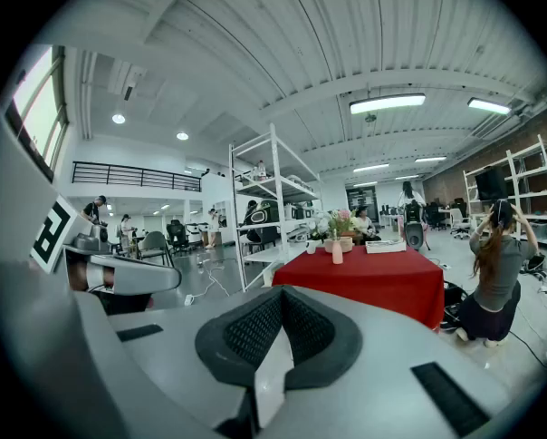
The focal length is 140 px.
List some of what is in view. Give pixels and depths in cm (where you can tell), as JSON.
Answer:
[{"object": "vase", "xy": [336, 251], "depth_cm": 71.6}, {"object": "table", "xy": [379, 280]}]

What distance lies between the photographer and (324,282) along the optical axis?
603mm

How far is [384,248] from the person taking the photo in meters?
0.722

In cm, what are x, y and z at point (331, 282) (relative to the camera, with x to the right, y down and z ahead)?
(27.4, 30.0, 58.2)

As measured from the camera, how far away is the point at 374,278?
1.579 feet

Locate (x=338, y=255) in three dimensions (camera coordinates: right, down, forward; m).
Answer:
(0.363, 0.203, 0.710)

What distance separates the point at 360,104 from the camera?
139.0cm

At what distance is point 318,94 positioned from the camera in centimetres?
148.9

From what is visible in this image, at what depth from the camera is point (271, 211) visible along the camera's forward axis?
4.565ft

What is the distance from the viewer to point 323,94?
1461mm

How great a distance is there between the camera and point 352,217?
688 millimetres
